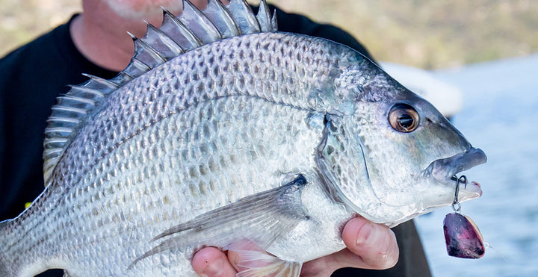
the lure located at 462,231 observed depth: 39.3 centimetres
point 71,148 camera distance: 45.0 centimetres
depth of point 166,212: 40.8 centimetres
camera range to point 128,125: 42.9 centimetres
